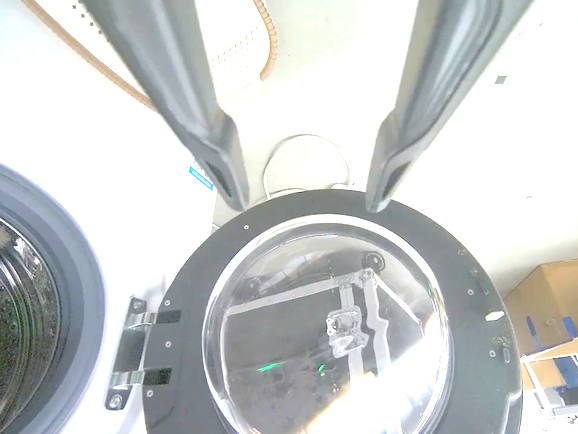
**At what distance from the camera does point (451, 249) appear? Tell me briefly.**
Its depth is about 39.9 centimeters.

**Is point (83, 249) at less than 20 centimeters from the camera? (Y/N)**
N

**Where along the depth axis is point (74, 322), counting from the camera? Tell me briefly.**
That's 37.7 centimeters.

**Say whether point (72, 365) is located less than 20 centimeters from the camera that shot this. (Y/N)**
N

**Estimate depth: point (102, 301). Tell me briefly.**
Approximately 40.5 centimeters.

